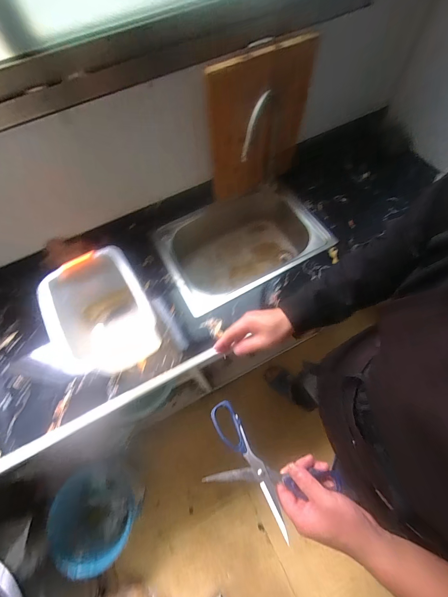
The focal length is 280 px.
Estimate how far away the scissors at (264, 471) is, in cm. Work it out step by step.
Edge pixels: (220, 402), (340, 490)
Physical size across the view ≈ 20.8 cm
Size in the image = sqrt((340 - 220)^2 + (490 - 402)^2) = 149 px
Depth = focal length * physical size / size in the image = 280 * 20.8 / 149 = 39.1 cm
